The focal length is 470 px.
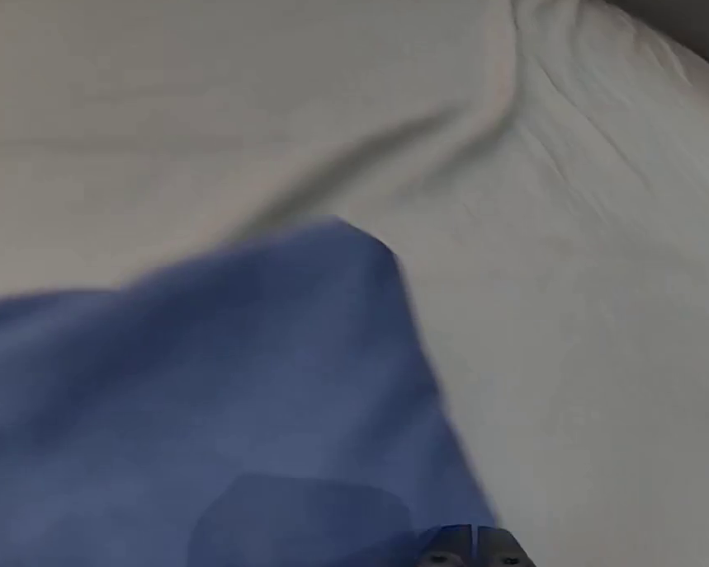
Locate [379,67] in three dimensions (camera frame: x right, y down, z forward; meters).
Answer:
(0.011, -0.154, 0.317)

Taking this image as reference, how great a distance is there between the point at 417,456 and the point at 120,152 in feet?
0.655

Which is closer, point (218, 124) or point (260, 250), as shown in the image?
point (260, 250)

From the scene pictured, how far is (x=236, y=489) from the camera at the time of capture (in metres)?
0.122

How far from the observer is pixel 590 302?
0.608 ft

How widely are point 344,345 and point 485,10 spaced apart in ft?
1.705

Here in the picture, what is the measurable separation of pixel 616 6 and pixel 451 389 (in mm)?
1163

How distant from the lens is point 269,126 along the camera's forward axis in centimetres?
24.5

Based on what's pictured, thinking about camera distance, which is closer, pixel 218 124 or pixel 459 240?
pixel 459 240

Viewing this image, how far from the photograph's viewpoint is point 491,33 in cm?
42.9

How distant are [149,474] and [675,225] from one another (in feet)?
0.965

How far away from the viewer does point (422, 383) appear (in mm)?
147

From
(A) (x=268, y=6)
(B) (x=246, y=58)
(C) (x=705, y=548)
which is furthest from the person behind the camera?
(A) (x=268, y=6)

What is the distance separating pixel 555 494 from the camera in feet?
0.427

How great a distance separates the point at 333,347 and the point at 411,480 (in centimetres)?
4.8

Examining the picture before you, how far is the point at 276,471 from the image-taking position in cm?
12.6

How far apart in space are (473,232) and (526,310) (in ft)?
0.149

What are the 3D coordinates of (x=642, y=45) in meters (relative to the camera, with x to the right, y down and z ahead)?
(0.428, -0.397, 0.590)

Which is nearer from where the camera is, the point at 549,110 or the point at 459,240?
the point at 459,240

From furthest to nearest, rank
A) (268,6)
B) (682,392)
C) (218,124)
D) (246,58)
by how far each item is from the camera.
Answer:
(268,6), (246,58), (218,124), (682,392)

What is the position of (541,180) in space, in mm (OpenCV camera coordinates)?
(101, -59, 243)

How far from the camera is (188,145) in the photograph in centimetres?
22.6

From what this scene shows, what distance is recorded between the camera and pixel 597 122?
32.1cm
